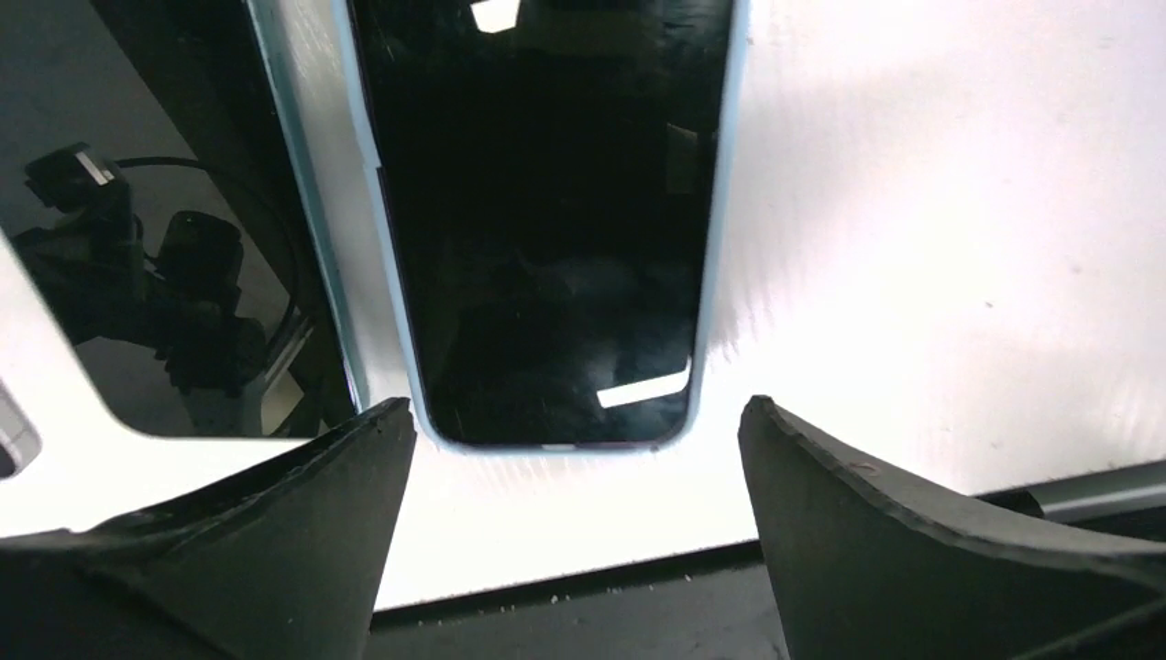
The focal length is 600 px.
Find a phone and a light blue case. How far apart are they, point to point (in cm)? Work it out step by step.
Phone: at (547, 103), depth ≈ 12.6 cm
Light blue case: at (739, 30), depth ≈ 11.9 cm
Offset in the image plane ≈ 4.1 cm
Depth offset = 12.6 - 11.9 = 0.7 cm
Distance = √(offset in the image plane² + depth offset²) = √(4.1² + 0.7²) = 4.2 cm
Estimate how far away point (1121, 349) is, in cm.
16.5
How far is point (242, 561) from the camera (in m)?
0.07
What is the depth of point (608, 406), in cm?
17.0
